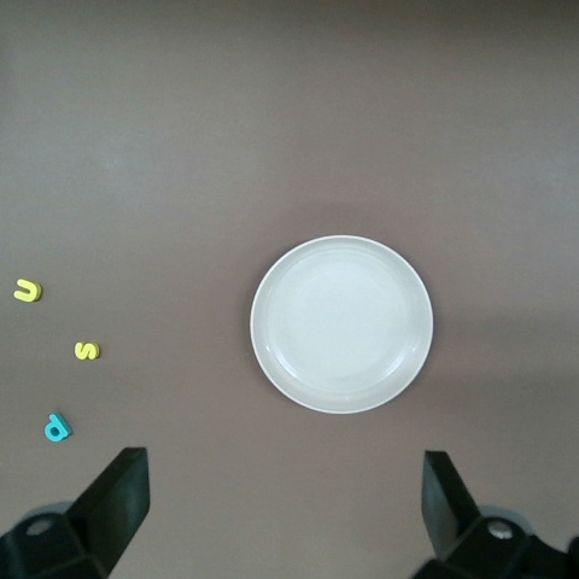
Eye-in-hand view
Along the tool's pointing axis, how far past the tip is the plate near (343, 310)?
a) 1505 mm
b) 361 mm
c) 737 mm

b)

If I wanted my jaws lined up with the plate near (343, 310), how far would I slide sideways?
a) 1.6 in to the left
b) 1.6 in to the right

b)

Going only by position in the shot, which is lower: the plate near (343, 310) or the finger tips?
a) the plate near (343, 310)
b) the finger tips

b)

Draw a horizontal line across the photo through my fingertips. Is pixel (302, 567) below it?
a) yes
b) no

a)

